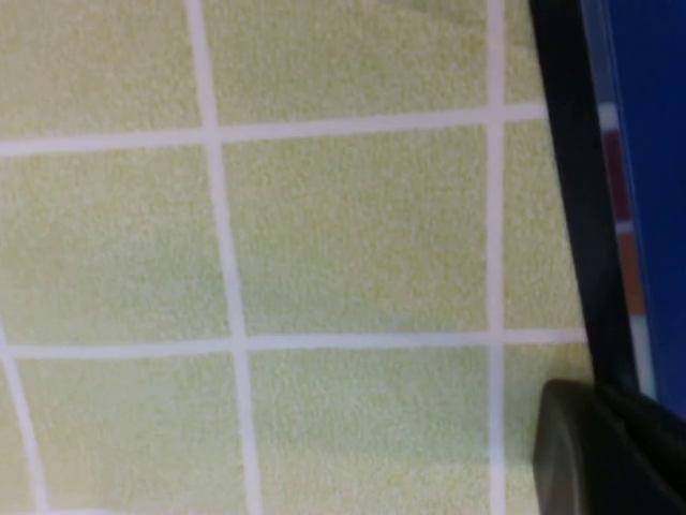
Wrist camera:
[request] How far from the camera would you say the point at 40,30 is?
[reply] Approximately 12.7 cm.
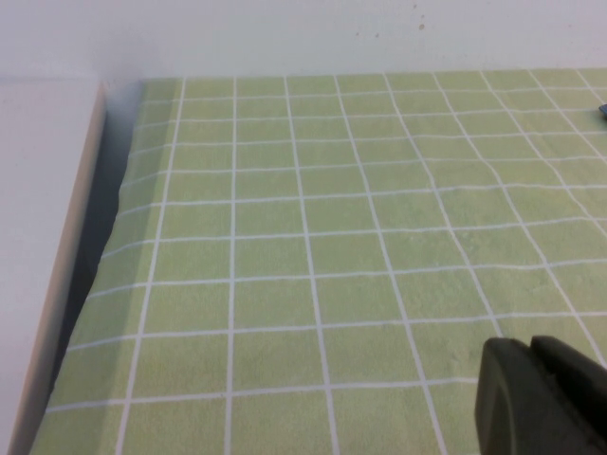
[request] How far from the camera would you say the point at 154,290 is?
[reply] Approximately 35.1 cm.
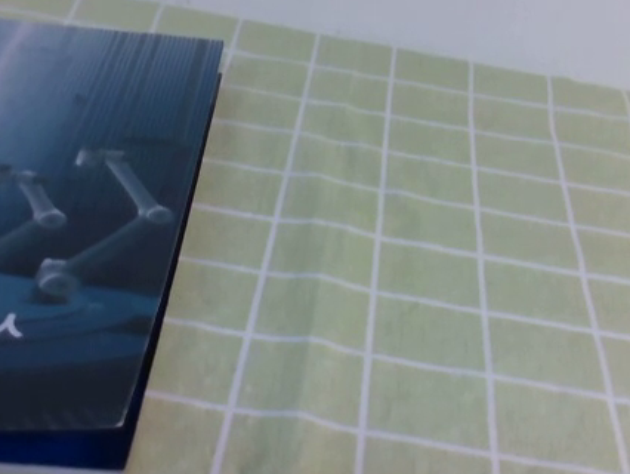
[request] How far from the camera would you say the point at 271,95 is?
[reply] Approximately 50.3 cm.
